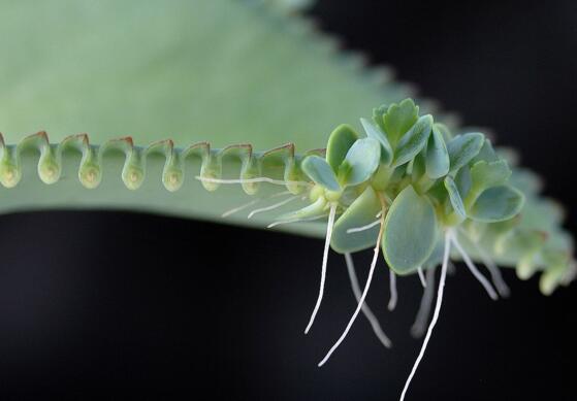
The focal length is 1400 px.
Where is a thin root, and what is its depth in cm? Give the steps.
Location: (434, 314)
Edges: (403, 399), (448, 232)
Size in pixels = sqrt((448 - 403)**2 + (399 - 232)**2) = 173 px
True size ~ 1.7 cm
Distance = focal length * true size / size in pixels = 1400 * 1.7 / 173 = 13.8 cm
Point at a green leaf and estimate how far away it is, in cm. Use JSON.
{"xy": [409, 231], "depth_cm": 13.5}
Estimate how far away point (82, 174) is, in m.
0.14
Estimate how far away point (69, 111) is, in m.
0.18
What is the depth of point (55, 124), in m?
0.18
